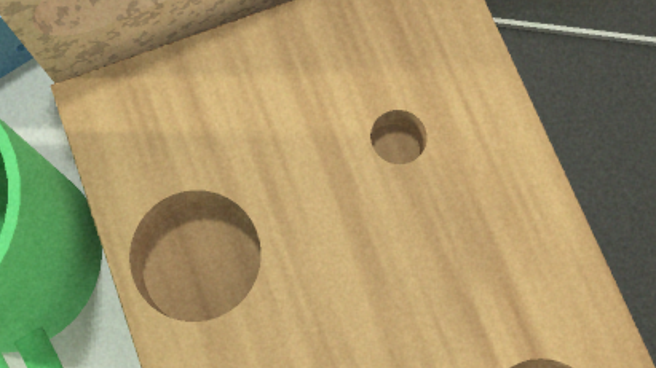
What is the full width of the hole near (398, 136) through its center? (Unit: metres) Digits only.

0.02

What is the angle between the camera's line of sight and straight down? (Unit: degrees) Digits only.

12

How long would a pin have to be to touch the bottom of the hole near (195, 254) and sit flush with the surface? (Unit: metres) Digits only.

0.03

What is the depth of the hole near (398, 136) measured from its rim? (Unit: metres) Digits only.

0.02

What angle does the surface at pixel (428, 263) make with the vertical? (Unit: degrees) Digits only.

90

